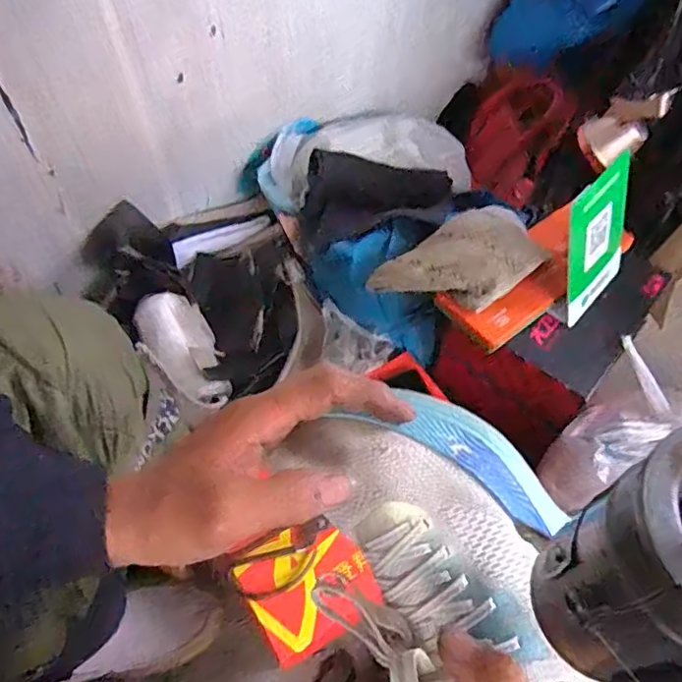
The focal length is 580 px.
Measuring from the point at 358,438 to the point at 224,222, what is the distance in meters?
0.60

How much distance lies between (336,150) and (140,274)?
30.2 cm

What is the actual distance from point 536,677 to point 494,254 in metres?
0.42

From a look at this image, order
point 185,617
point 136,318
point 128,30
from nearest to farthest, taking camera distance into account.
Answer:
point 128,30 < point 185,617 < point 136,318

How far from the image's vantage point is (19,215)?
67.1 centimetres

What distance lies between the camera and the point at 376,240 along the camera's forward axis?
2.311 feet

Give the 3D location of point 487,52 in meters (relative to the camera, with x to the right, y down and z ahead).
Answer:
(0.228, -0.448, 0.902)

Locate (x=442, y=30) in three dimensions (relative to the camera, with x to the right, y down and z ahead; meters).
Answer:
(0.149, -0.455, 0.852)

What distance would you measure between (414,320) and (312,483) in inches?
18.32

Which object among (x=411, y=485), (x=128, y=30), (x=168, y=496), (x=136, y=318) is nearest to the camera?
(x=168, y=496)

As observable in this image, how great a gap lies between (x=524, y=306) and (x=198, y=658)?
0.53 meters

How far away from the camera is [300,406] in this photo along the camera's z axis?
0.977 feet

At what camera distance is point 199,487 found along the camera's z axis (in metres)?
0.27

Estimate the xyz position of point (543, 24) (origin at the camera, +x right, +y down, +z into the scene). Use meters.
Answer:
(0.284, -0.443, 0.811)

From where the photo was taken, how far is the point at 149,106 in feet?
2.22

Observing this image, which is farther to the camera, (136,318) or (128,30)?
(136,318)

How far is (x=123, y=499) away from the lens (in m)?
0.28

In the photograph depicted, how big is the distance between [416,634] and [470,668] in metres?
0.05

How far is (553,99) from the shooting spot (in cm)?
82.5

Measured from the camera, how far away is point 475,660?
259mm

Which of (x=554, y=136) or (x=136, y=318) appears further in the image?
(x=554, y=136)

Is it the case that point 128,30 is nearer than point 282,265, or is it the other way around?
point 128,30

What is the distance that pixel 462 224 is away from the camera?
652 mm
